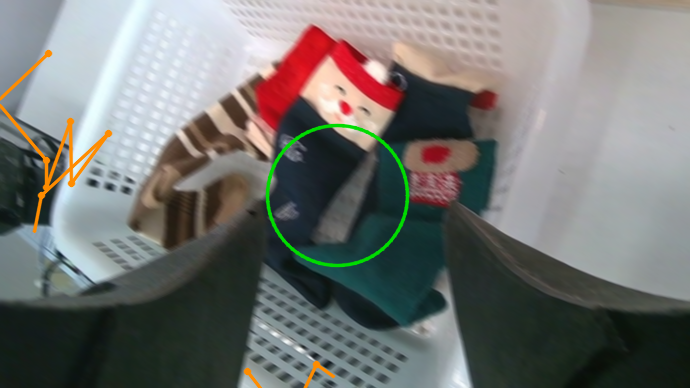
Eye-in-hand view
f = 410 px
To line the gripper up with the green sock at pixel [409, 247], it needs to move 3.1 cm right.
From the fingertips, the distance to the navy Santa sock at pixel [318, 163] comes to 15.3 cm.
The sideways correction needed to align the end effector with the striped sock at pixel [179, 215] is 15.9 cm left.
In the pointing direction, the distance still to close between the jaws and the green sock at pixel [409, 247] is 3.0 cm.
